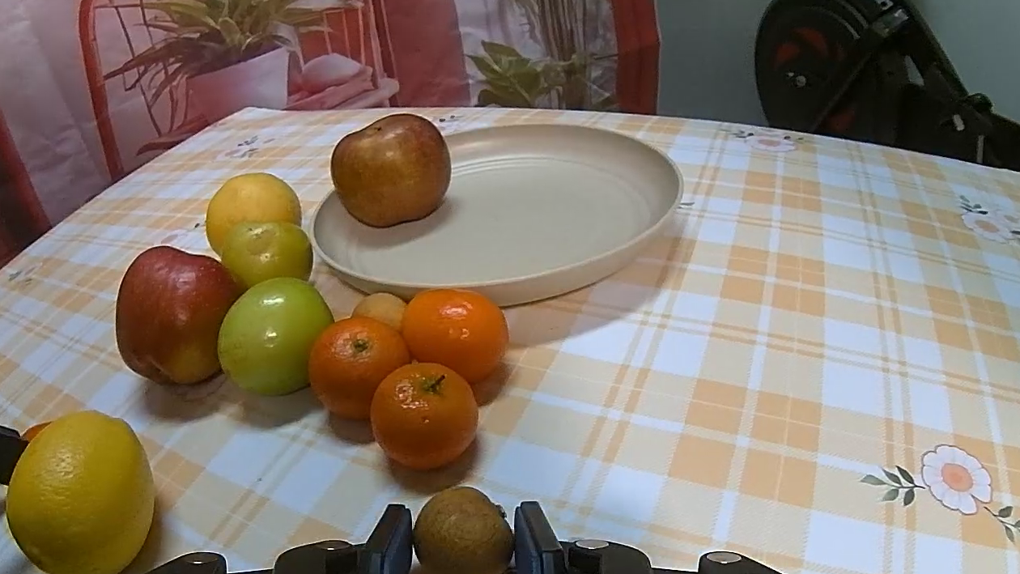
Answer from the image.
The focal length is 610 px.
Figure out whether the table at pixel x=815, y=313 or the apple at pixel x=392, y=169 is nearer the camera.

the table

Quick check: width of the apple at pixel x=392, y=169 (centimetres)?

6.6 centimetres

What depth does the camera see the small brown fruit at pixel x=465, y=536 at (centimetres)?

13.9 centimetres

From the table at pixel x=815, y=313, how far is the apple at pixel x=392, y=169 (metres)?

0.219 metres

